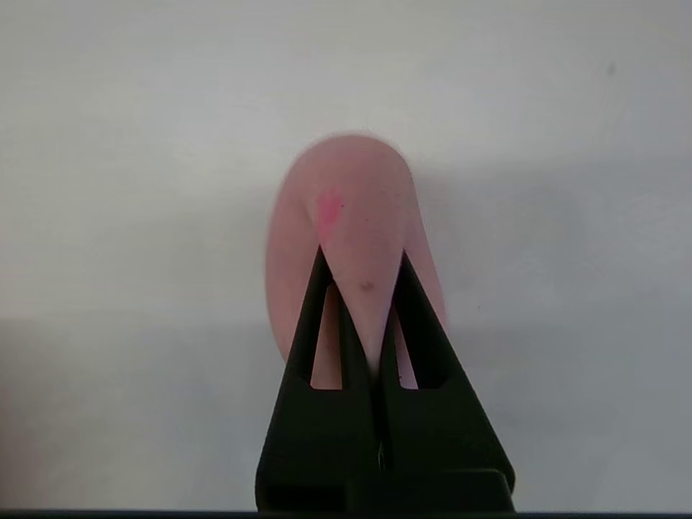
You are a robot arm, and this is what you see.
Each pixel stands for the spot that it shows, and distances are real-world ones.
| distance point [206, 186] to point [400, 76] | 3 in. |
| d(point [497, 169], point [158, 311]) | 6 in. |
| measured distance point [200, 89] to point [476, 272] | 5 in. |
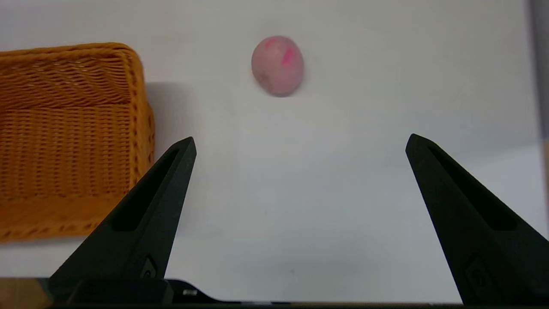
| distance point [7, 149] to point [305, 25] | 16 in. |
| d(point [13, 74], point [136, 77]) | 6 in. |
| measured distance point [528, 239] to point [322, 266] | 11 in. |
